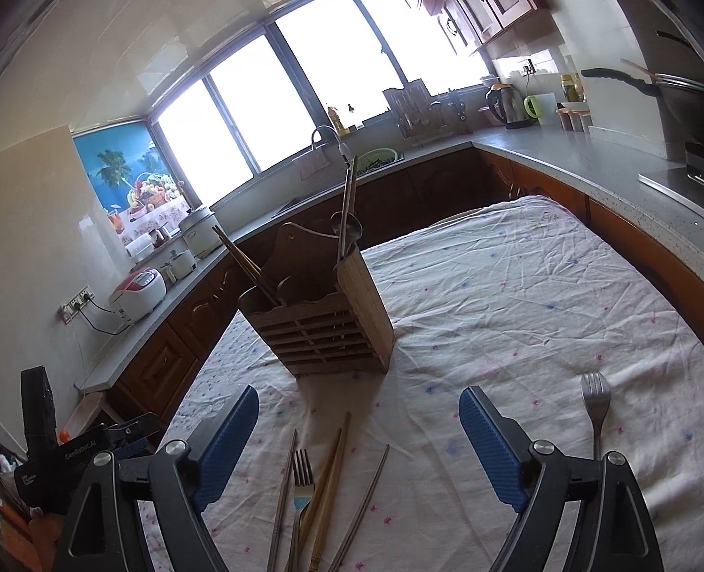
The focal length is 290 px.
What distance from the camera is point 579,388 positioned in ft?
0.61

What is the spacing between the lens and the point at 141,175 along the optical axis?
176.3cm

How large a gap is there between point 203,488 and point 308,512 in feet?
0.68

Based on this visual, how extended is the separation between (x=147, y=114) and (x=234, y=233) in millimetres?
1588

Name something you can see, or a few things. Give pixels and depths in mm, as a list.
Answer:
- fork (302, 474): 244 mm
- wooden holder (322, 324): 308 mm

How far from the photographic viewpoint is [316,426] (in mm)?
295

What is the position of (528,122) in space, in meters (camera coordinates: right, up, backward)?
(0.858, 0.828, -1.065)

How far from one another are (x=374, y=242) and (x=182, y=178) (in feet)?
6.30

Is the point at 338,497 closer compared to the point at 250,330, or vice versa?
the point at 338,497

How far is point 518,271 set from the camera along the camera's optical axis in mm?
358

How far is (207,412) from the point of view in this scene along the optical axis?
0.40 metres

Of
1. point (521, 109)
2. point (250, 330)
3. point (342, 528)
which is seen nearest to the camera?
point (342, 528)

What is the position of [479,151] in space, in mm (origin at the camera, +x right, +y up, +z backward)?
(571, 622, -1126)

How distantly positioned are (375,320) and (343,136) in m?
1.75

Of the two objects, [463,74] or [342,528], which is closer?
[342,528]

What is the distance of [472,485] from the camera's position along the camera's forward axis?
0.17 m

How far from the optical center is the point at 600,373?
7.16 inches

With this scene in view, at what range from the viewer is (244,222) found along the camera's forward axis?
2216 mm
